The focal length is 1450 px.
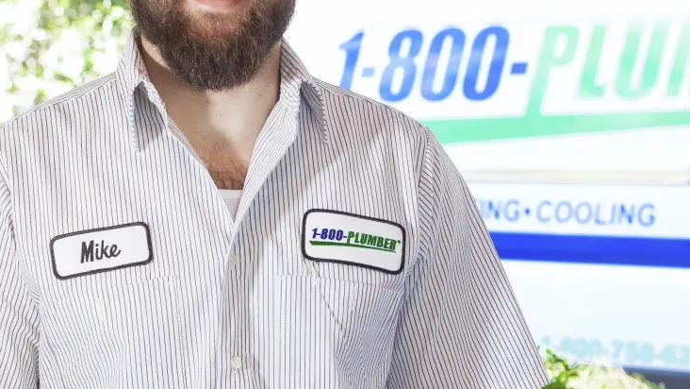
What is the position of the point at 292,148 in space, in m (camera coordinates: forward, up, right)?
(1.48, 0.05, -0.05)

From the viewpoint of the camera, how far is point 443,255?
1540mm

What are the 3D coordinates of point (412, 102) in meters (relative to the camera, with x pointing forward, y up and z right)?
(5.84, 0.37, 0.27)

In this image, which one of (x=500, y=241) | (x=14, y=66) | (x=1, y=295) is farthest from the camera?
(x=14, y=66)

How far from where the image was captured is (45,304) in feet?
4.55

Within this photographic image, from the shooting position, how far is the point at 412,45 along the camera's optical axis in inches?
230

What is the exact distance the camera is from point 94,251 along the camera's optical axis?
139 centimetres

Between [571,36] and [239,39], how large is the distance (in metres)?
4.22

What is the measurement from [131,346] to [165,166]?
0.60ft

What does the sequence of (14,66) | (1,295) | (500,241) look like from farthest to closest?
(14,66) > (500,241) > (1,295)

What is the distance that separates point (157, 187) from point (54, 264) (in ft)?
0.41

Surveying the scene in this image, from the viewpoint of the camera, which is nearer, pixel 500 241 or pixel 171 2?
pixel 171 2

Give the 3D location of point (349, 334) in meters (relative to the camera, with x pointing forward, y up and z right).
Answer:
(1.43, -0.14, 0.00)

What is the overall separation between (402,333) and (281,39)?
337 millimetres

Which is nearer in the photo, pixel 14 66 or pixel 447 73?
pixel 447 73

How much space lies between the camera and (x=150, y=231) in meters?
1.41

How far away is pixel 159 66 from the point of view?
1.52m

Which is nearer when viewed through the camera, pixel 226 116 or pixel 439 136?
pixel 226 116

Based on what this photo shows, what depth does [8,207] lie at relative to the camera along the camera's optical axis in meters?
1.40

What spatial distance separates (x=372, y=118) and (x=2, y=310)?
1.40ft

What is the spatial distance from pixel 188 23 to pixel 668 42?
13.5 feet

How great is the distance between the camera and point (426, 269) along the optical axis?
1522 mm

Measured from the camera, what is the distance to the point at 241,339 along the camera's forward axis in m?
1.39
